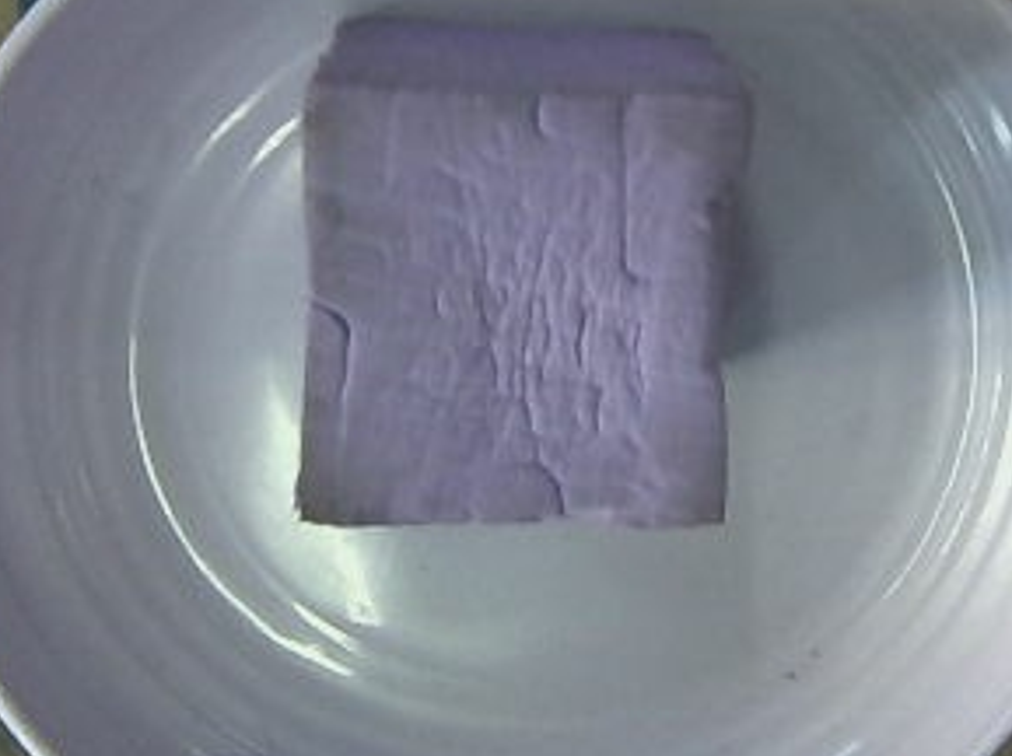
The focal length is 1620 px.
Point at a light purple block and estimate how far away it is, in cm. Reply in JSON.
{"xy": [527, 278], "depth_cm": 23.6}
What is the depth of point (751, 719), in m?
0.298
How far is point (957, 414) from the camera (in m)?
0.287
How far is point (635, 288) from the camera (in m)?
0.238
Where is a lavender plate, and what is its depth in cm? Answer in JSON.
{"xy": [905, 663], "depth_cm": 29.2}
